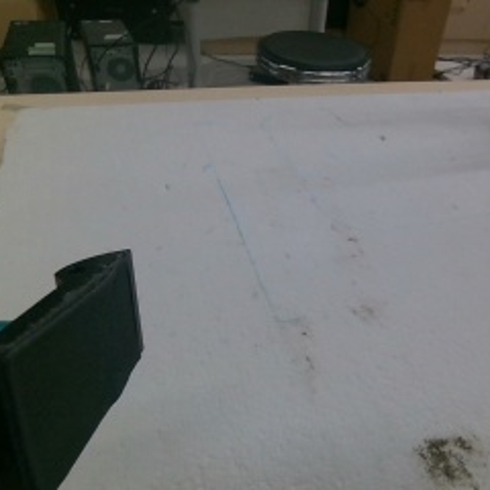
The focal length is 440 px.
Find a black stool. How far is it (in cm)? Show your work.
Location: (305, 56)
Edges: (258, 57), (368, 57)
Apparent span = 368 - 258 = 110 px
True span: about 29.4 cm
Depth = focal length * true span / apparent span = 440 * 29.4 / 110 = 117.6 cm
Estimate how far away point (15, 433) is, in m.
0.056
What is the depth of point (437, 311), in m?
0.216
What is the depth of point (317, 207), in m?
0.277
